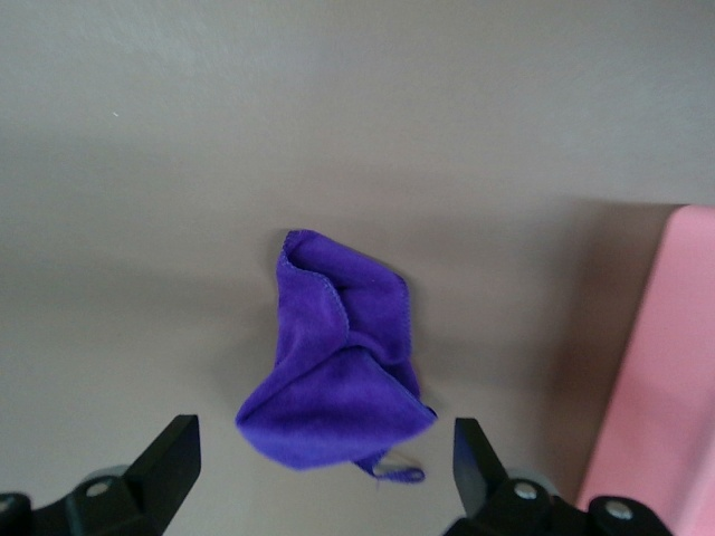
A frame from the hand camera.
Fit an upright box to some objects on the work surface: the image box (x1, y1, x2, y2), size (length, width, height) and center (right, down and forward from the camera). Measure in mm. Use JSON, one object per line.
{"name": "purple cloth", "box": [236, 230, 437, 482], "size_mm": [182, 127, 69], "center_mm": [-4, 80, 294]}

